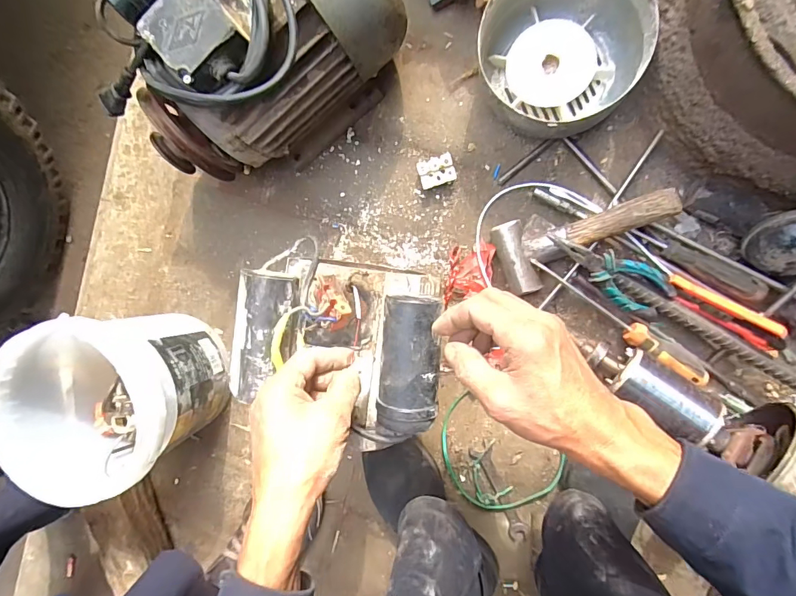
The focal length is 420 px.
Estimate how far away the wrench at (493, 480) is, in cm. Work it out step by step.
Edges: (474, 447), (515, 542)
Actual size across the view ~ 14.0 cm
Apparent size = sqrt((515 - 474)**2 + (542 - 447)**2) = 103 px
Depth = focal length * actual size / apparent size = 420 * 14.0 / 103 = 57.1 cm
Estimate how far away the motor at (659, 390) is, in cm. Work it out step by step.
Edges: (574, 336), (723, 432)
Actual size across the view ~ 20.4 cm
Apparent size = sqrt((723 - 574)**2 + (432 - 336)**2) = 177 px
Depth = focal length * actual size / apparent size = 420 * 20.4 / 177 = 48.4 cm
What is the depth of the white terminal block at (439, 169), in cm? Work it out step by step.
Edges: (419, 177), (454, 166)
Actual size across the view ~ 4.8 cm
Apparent size = sqrt((454 - 419)**2 + (177 - 166)**2) = 37 px
Depth = focal length * actual size / apparent size = 420 * 4.8 / 37 = 54.5 cm
